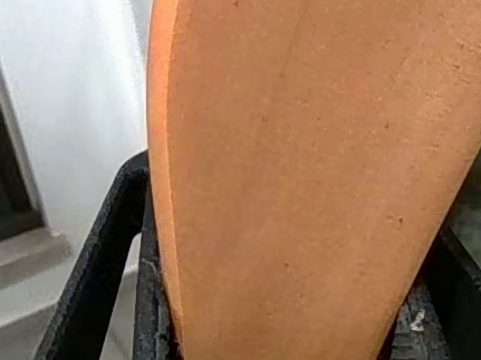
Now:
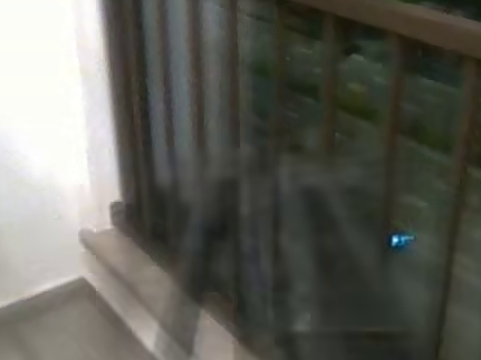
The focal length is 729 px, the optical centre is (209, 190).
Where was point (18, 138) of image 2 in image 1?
[93, 125]
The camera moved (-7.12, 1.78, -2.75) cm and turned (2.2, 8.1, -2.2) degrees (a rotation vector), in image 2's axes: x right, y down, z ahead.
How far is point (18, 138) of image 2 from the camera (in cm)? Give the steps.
Same point in image 1: (93, 125)
Lens distortion: small
Without the rotation = (93, 125) rotated by (-2.2, -8.1, 2.2) degrees = (-13, 145)
Parallax in x = -13 − 18 = -31 px
Pixels from centre = -13 − 209 = -222 px
Depth = (focal length × move right − pixels from centre × move ahead) ÷ parallax = (729 × (-7.12) − (-222) × (-2.75)) ÷ (-31) = (-5190.48 − 610.5) ÷ (-31) = -5800.98 ÷ (-31) = 187.1 cm
